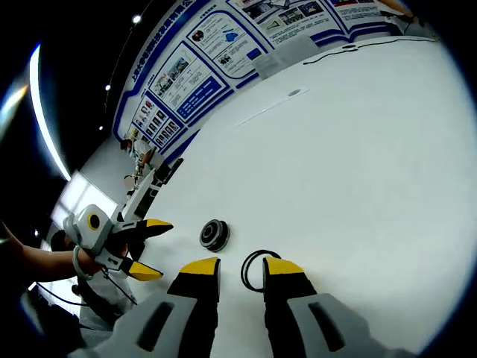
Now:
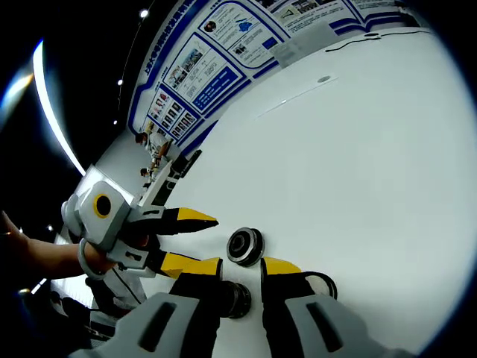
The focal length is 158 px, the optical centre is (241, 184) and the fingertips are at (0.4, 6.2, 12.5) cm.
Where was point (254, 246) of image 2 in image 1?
[220, 233]
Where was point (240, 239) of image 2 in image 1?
[210, 228]
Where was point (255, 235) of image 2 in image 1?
[221, 225]
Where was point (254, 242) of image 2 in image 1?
[220, 230]
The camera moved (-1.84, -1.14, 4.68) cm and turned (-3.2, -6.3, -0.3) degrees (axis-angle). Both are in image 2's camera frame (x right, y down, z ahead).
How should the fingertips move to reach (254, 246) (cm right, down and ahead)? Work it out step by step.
Same point in image 1: (220, 233)
Lens distortion: small
Corrected for the turn = (220, 233) rotated by (3.2, 6.3, 0.3) degrees = (237, 223)
Parallax in y = 223 - 246 = -23 px
Pixels from centre = 223 - 184 = 39 px
Depth = (focal length · move down - pixels from centre · move ahead) / parallax = (158 · (-1.14) - 39 · 4.68) / (-23) = (-180.12 - 182.52) / (-23) = -362.64 / (-23) = 15.8 cm
Right of the camera ≈ 1.4 cm
Down from the camera ≈ 6.5 cm
From the fingertips = (right, down, depth) - fingertips = (1.4, 6.5, 15.8) - (0.4, 6.2, 12.5) = (1.0, 0.3, 3.3) cm
Between the fingers? no
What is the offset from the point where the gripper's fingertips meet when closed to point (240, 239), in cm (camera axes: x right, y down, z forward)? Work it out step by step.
Same point in image 1: (210, 228)
Lens distortion: small
Corrected for the turn = (210, 228) rotated by (3.2, 6.3, 0.3) degrees = (228, 218)
Parallax in y = 218 - 239 = -21 px
Pixels from centre = 218 - 184 = 34 px
Depth = (focal length · move down - pixels from centre · move ahead) / parallax = (158 · (-1.14) - 34 · 4.68) / (-21) = (-180.12 - 159.12) / (-21) = -339.24 / (-21) = 16.2 cm
Right of the camera ≈ -0.1 cm
Down from the camera ≈ 5.8 cm
From the fingertips = (right, down, depth) - fingertips = (-0.1, 5.8, 16.2) - (0.4, 6.2, 12.5) = (-0.5, -0.4, 3.7) cm
Between the fingers? no
